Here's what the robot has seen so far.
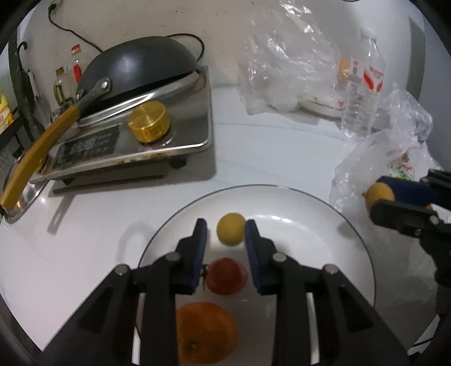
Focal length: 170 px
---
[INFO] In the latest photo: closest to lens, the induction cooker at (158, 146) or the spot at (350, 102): the induction cooker at (158, 146)
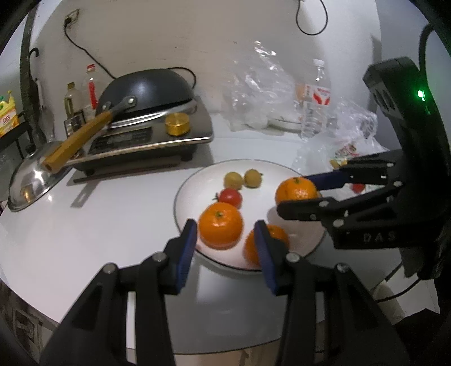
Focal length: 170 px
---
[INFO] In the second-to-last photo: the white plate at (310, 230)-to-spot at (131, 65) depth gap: 7.3 cm
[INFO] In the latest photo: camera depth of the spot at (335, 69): 57.6 cm
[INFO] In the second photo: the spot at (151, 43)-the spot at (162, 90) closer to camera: the spot at (162, 90)
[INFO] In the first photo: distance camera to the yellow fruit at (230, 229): 11.8 cm
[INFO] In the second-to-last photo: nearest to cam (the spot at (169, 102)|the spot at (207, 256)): the spot at (207, 256)
